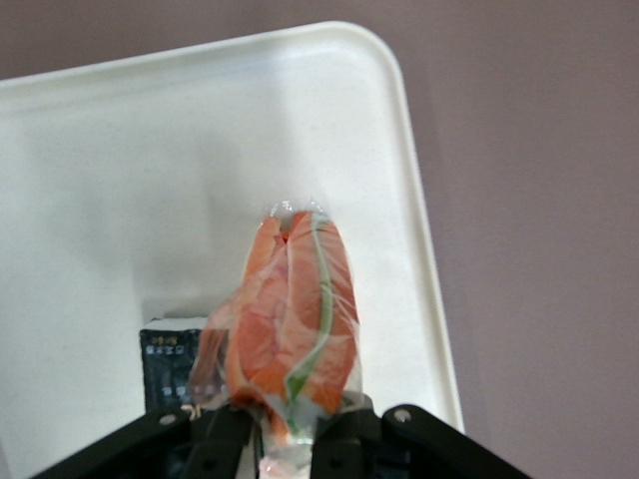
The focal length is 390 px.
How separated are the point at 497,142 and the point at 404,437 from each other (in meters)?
0.176

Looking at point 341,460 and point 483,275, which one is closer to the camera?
point 341,460

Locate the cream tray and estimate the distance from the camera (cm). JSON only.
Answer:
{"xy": [120, 171], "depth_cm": 20.1}

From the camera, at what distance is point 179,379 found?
0.184 meters

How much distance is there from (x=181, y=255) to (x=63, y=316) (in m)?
0.071

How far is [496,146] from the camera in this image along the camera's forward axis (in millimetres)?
215

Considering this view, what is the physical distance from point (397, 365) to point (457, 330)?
0.040 metres

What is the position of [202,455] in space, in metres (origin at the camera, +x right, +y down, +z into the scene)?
(-0.026, 0.046, 0.081)

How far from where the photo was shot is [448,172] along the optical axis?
0.704ft

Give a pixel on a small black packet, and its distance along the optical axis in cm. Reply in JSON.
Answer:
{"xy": [169, 368], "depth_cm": 18.3}

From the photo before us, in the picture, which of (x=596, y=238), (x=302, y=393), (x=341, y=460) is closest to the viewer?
(x=341, y=460)

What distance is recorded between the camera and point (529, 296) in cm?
22.4

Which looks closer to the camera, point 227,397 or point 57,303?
point 227,397

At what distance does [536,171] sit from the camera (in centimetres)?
21.8

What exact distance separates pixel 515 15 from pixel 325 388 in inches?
8.67

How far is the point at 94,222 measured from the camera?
0.202m

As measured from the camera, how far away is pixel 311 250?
15.9cm

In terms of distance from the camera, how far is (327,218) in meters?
0.207

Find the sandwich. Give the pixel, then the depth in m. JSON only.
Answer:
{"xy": [292, 324], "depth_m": 0.128}

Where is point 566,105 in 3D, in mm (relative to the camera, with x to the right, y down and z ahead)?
(138, -77, 216)
